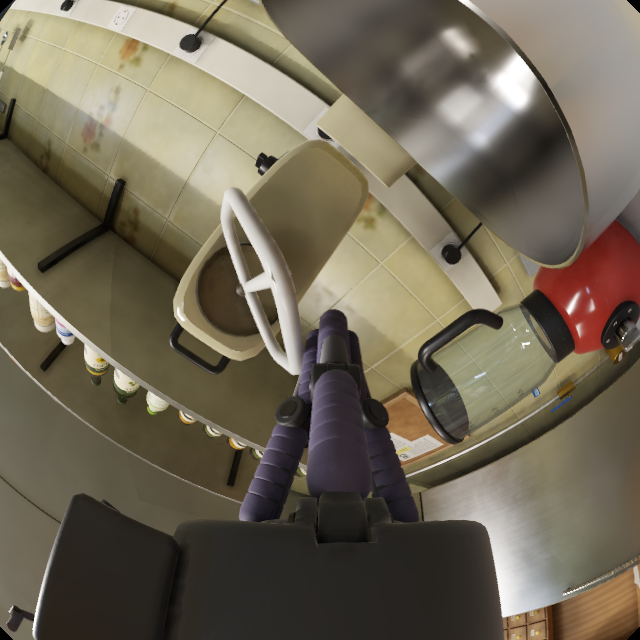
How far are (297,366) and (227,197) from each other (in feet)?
0.301

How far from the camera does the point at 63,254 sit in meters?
0.366

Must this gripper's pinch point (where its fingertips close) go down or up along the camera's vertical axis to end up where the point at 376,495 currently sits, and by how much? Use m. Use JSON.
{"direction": "down", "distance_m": 0.048}

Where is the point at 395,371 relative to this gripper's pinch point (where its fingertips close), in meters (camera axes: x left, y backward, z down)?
(-0.209, -0.600, 0.135)

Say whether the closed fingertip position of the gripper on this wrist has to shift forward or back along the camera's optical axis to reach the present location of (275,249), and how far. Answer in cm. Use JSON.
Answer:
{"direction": "back", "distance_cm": 3.3}

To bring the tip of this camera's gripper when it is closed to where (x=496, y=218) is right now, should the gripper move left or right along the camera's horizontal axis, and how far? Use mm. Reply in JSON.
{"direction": "right", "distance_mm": 119}

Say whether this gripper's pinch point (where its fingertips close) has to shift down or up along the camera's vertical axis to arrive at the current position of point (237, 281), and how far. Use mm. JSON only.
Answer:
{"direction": "up", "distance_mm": 50}

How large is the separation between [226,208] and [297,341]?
88mm

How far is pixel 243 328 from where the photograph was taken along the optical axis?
257mm

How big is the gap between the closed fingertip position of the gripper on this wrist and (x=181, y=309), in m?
0.175

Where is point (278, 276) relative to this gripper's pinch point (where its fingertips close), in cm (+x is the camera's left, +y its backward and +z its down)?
(2.2, 3.4, -2.8)

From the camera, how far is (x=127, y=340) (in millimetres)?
416

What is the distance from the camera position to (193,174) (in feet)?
1.457

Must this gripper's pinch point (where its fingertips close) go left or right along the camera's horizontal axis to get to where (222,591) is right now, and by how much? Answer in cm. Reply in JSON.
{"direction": "left", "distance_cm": 2.1}

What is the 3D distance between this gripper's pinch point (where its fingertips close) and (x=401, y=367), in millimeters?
641

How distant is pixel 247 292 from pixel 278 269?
0.105m

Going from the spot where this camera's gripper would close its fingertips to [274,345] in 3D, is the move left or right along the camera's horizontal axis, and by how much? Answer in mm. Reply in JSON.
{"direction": "left", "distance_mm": 40}

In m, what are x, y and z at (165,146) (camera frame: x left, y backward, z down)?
(0.318, -0.404, -0.357)

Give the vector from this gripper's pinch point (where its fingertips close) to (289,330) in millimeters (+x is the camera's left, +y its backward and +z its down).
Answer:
(19, 18, -8)

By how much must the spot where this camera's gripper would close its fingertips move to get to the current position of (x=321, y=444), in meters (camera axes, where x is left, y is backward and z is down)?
(0.006, 0.078, 0.014)
